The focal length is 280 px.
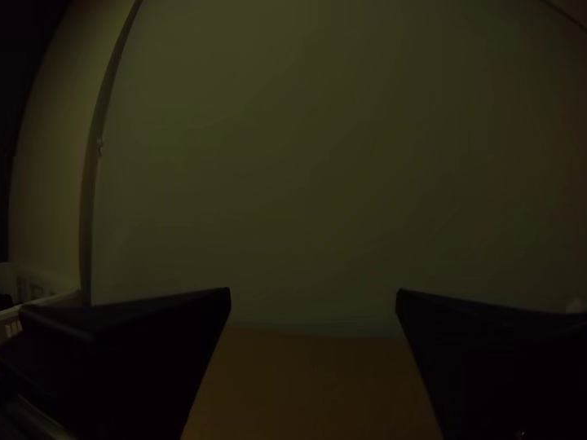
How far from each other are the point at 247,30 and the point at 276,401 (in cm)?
74.3

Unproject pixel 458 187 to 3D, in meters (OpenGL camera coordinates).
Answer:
(0.363, 0.073, -0.545)

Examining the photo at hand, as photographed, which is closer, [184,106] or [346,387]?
[346,387]

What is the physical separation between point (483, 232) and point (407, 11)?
601 millimetres

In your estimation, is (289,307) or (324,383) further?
(289,307)

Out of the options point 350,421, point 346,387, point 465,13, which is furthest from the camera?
point 465,13

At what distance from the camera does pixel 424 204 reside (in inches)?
21.66

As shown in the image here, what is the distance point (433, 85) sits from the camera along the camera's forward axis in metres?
0.545

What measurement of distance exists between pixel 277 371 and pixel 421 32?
80.8 centimetres

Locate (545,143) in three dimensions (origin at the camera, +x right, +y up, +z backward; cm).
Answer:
(69.3, 21.8, -52.4)

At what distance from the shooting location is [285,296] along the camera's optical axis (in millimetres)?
569

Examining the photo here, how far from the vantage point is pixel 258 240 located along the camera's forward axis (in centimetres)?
57.0

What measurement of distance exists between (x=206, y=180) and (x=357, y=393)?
19.16 inches

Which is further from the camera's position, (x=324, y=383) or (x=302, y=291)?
(x=302, y=291)

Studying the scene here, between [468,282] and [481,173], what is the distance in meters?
0.254

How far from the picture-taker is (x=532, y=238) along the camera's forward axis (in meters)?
0.530

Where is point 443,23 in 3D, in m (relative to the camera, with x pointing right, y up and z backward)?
(0.394, 0.540, -0.542)

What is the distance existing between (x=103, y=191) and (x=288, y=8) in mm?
646

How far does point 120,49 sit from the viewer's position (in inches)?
23.03

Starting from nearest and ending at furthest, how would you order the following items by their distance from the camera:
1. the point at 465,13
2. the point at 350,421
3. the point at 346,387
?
the point at 350,421
the point at 346,387
the point at 465,13

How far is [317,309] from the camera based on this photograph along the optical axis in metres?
0.566

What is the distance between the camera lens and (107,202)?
59.0 centimetres

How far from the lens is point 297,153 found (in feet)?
1.846
